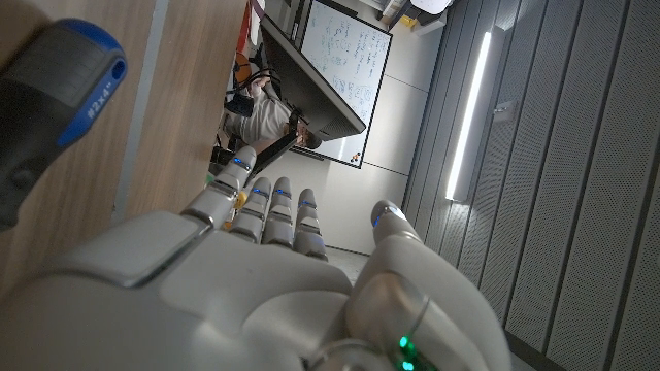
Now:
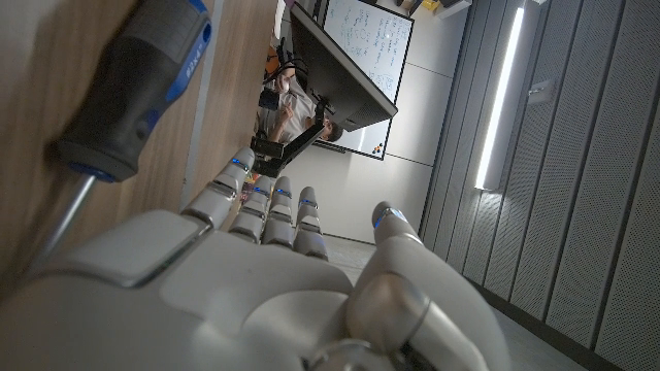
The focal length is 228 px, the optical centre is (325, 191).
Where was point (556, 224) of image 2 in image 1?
[515, 235]
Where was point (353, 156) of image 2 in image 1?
[331, 163]
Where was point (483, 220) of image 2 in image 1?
[452, 230]
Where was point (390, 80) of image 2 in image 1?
[368, 91]
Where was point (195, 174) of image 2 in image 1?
[130, 198]
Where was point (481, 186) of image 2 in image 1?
[451, 196]
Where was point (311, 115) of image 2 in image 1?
[288, 123]
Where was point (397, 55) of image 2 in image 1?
[376, 67]
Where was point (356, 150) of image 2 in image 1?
[335, 158]
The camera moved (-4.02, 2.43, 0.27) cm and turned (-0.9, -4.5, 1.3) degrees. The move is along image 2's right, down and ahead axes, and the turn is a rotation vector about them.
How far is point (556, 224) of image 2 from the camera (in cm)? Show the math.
Match in image 1: (515, 235)
Lens distortion: small
With the camera's turn undone = (515, 235) rotated by (0.9, 4.5, -1.3) degrees = (548, 230)
Shift in x = 548 − 556 = -8 px, too small to triangulate
Depth ≈ 125.0 cm
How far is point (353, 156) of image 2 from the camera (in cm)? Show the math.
Match in image 1: (331, 163)
Lens distortion: small
With the camera's turn undone = (331, 163) rotated by (0.9, 4.5, -1.3) degrees = (348, 159)
Shift in x = 348 − 353 = -5 px, too small to triangulate
Depth ≈ 222.2 cm
